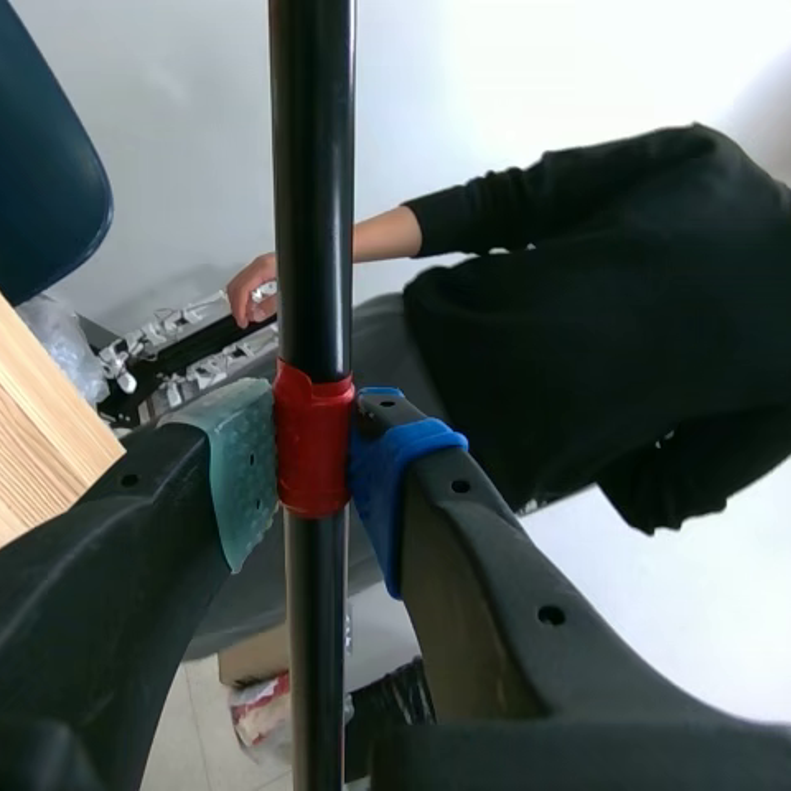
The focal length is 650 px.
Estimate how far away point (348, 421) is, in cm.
11.8
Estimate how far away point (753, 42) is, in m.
1.708
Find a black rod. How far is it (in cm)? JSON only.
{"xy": [312, 200], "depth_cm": 10.2}
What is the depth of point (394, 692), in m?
2.094
